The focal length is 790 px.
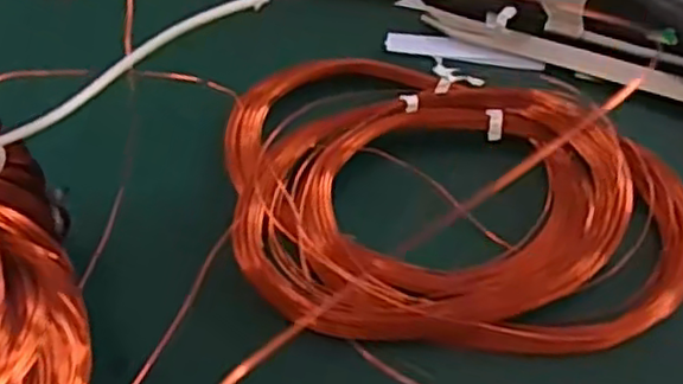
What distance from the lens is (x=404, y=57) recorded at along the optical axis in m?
0.403

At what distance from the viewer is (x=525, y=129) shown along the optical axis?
1.185ft

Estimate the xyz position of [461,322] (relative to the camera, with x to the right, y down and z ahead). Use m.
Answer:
(0.047, 0.052, 0.317)

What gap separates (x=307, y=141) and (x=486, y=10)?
129mm

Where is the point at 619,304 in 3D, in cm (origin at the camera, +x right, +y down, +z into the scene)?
(11.2, 4.5, 32.6)

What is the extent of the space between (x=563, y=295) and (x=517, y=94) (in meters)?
0.097

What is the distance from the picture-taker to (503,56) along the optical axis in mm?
401

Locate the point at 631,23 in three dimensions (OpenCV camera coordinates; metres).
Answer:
(0.143, -0.084, 0.395)

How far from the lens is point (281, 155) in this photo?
35.3 cm

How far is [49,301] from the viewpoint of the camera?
10.00 inches

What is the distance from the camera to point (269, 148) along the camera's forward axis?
0.356 m

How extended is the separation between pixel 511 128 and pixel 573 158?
3.2 centimetres

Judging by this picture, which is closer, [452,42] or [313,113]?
[313,113]

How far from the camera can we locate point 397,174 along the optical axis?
1.175ft

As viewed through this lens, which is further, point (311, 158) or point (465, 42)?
point (465, 42)

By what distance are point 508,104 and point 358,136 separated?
0.070m

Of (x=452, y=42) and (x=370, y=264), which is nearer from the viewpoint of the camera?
(x=370, y=264)

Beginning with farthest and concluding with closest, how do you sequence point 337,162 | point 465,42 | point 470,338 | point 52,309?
point 465,42 → point 337,162 → point 470,338 → point 52,309

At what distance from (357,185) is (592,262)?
0.105 metres

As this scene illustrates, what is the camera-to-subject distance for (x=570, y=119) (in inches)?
13.91

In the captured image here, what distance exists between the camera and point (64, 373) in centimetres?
25.6

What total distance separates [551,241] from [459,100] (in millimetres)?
79

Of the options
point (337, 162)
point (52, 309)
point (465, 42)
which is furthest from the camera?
point (465, 42)
